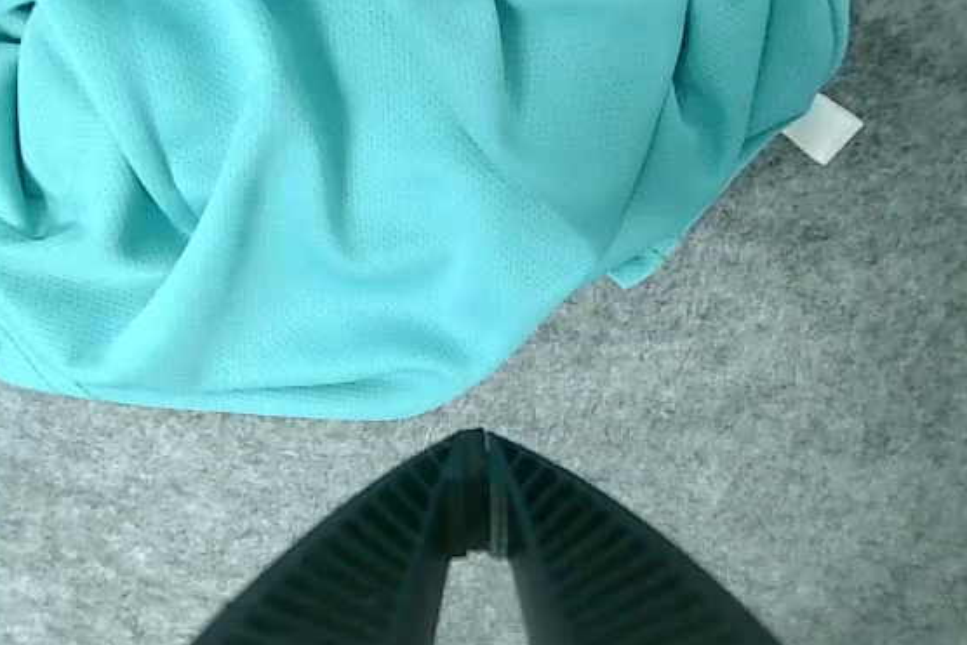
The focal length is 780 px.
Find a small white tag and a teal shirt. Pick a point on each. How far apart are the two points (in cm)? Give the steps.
Small white tag: pixel (823, 129), depth ≈ 17.4 cm
Teal shirt: pixel (327, 160), depth ≈ 16.3 cm
Gap in the image plane ≈ 10.7 cm
Depth gap = 17.4 − 16.3 = 1.1 cm
Total distance = √(gap in the image plane² + depth gap²) = √(10.7² + 1.1²) = 10.8 cm
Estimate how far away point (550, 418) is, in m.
0.21
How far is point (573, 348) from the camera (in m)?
0.21
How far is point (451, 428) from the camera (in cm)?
21.5
